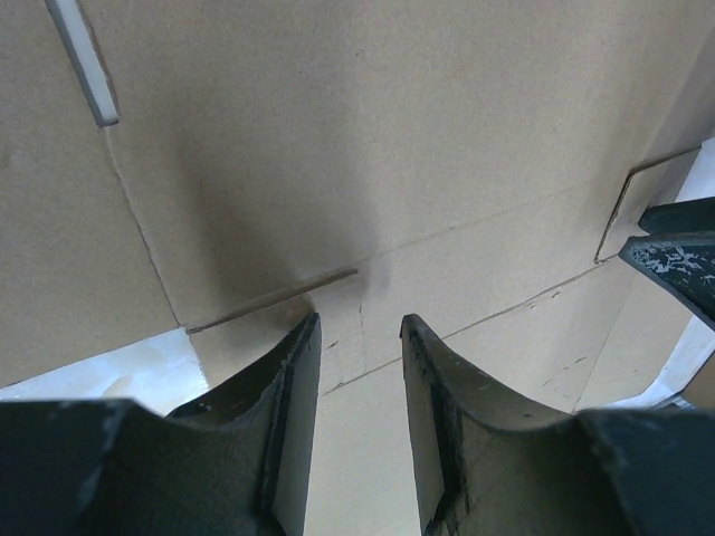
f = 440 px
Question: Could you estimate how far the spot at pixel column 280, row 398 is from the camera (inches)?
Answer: 3.2

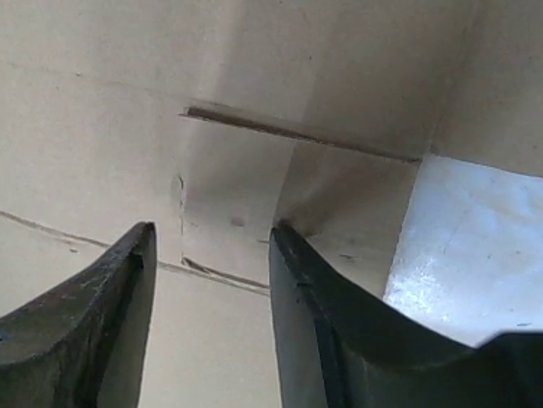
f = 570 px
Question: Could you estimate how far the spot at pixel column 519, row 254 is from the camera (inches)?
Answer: 5.4

